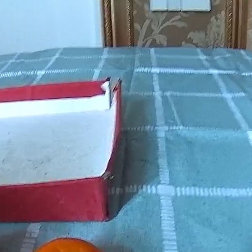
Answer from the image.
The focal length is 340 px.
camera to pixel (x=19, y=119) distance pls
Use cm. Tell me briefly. Pixel (x=19, y=119) is at a depth of 36.8 cm.
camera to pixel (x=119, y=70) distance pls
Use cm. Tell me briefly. Pixel (x=119, y=70) is at a depth of 53.8 cm.
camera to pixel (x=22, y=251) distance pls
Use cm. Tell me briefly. Pixel (x=22, y=251) is at a depth of 19.6 cm.
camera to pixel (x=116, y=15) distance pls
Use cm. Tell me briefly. Pixel (x=116, y=15) is at a depth of 87.1 cm.
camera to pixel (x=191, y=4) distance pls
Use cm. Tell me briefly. Pixel (x=191, y=4) is at a depth of 90.8 cm.
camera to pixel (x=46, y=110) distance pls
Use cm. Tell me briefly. Pixel (x=46, y=110) is at a depth of 37.6 cm.
